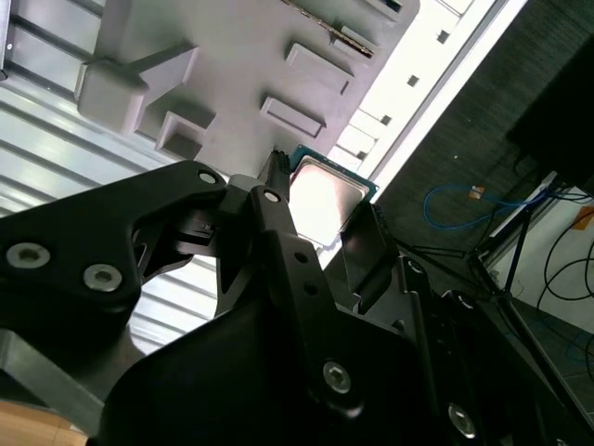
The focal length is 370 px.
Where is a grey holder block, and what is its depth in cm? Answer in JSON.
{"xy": [302, 59], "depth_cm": 29.5}
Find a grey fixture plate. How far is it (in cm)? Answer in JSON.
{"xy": [246, 37], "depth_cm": 29.6}
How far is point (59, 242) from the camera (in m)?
0.067
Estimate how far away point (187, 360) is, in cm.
6.2
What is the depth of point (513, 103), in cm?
114.5
